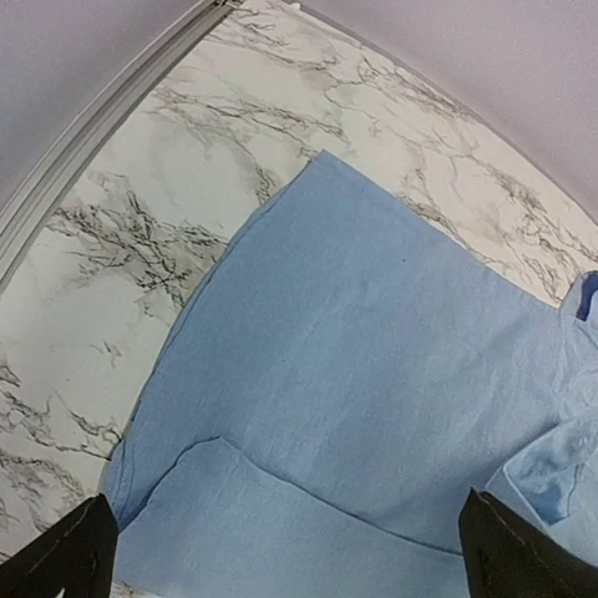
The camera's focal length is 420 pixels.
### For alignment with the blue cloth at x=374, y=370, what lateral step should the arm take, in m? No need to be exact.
0.06 meters to the right.

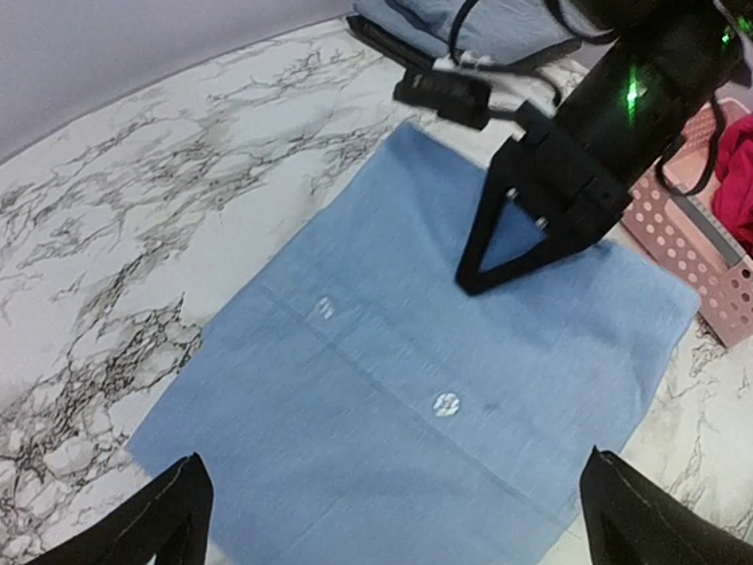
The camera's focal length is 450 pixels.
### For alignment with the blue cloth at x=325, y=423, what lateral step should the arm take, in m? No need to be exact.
0.04 meters to the left.

